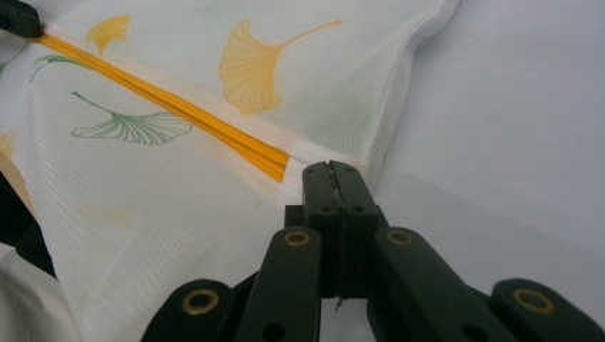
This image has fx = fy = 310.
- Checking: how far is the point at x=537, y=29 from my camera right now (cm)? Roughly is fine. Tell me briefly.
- Somewhere near 11cm.
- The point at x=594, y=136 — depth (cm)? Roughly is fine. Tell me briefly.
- I'd say 9cm.
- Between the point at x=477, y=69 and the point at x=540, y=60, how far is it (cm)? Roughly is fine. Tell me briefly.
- Just about 2cm.
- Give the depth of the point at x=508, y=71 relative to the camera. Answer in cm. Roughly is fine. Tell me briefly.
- 11cm or so.
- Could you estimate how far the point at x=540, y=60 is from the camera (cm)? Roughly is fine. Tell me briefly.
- 11cm, roughly.
